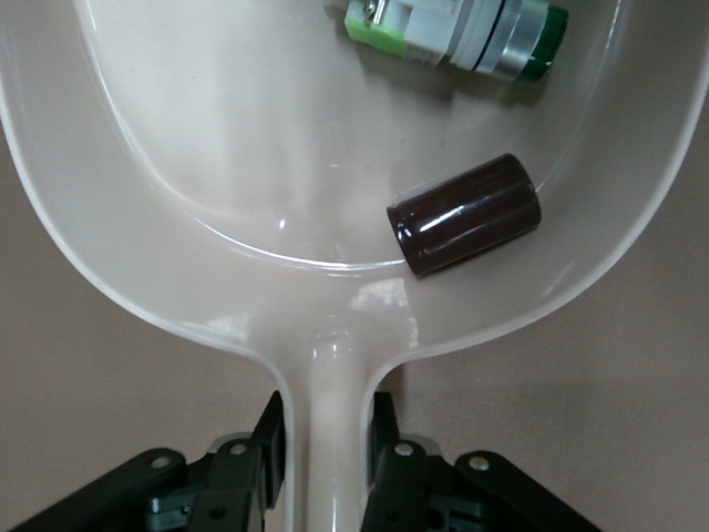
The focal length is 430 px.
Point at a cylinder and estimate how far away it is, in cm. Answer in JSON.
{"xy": [463, 213], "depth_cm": 17.5}
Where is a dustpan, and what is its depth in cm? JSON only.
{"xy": [222, 166], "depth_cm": 19.1}
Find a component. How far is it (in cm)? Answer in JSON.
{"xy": [454, 28], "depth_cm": 16.1}
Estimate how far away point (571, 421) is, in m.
0.203
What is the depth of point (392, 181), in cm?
19.1
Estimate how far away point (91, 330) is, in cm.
21.3
